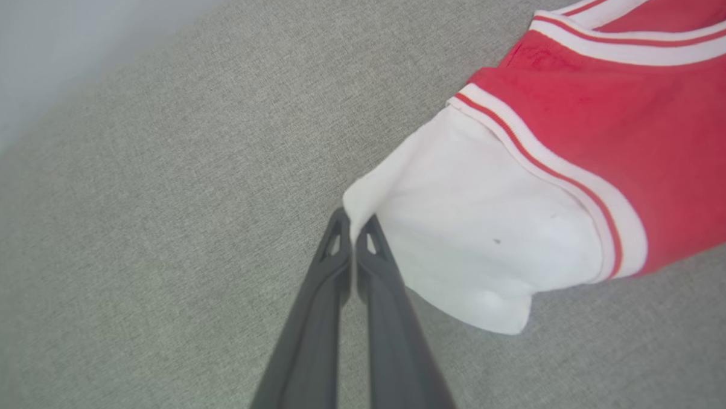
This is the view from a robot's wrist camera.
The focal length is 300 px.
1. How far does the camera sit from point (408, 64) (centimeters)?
I'd estimate 18.4 centimeters.
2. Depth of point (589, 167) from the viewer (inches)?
Around 5.4 inches.
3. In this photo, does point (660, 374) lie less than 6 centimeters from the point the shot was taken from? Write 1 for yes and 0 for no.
0
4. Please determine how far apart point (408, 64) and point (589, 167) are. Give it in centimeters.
Approximately 11.8 centimeters.
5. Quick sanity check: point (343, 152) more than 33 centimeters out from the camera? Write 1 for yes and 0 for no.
0
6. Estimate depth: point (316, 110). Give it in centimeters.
It's about 18.6 centimeters away.
